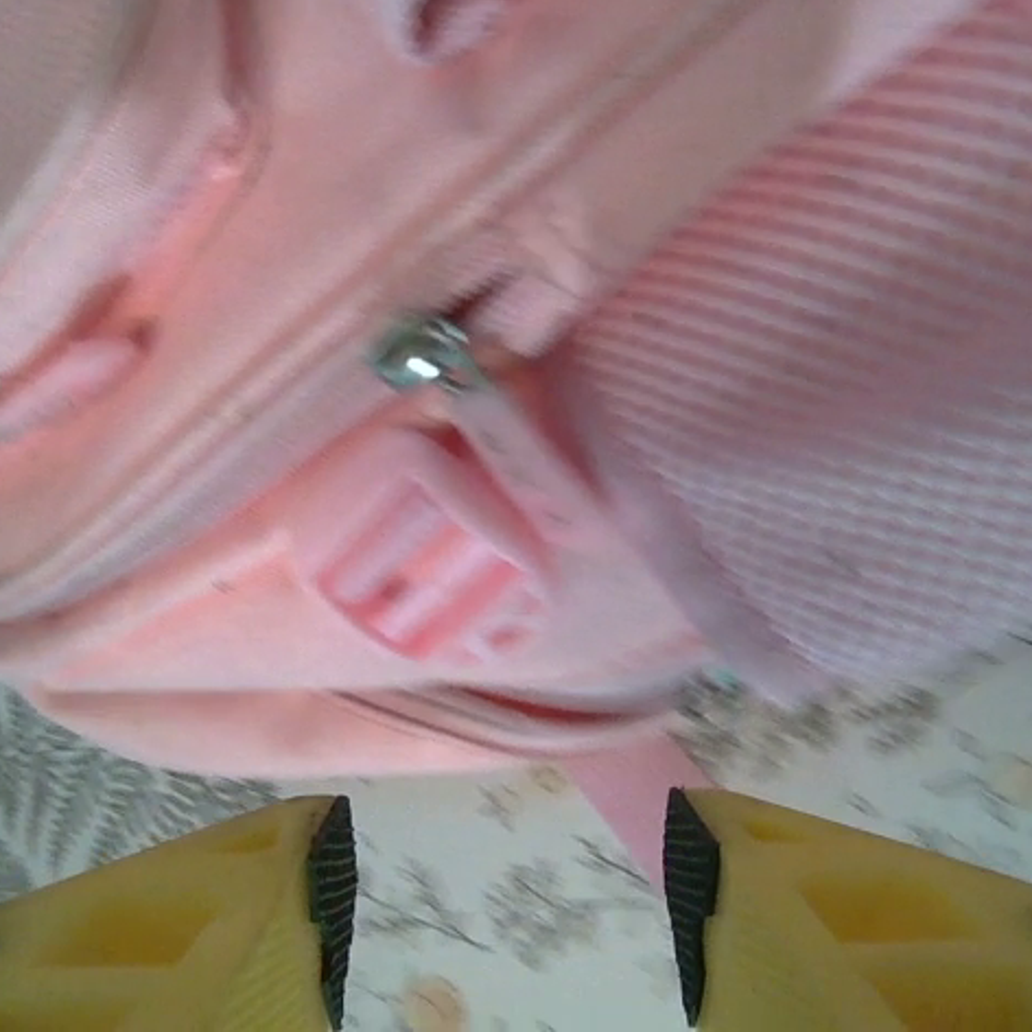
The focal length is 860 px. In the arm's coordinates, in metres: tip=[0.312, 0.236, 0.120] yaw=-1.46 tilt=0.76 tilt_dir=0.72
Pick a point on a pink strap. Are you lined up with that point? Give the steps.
Pink strap: pixel (635, 796)
Spot straight below the gripper: (734, 736)
Error right in the image ≈ -0.024 m
Error up in the image ≈ -0.013 m
Image right, in the arm's axes = (cos(yaw), sin(yaw)) = (cos(-1.46), sin(-1.46)) = (0.111, -0.994)
Image up, in the arm's axes = (-sin(yaw), cos(yaw)) = (0.994, 0.111)
Move = error right × image right + error up × image up = -0.024 × (0.111, -0.994) + (-0.013) × (0.994, 0.111) = (-0.016, 0.022) m
Target = tip + move = (0.312, 0.236) + (-0.016, 0.022) = (0.296, 0.258) m
Length of the move = √((-0.016)² + 0.022²) = 0.027 m
Lined up (within 0.02 m)? 0.027 ≥ 0.02, so no
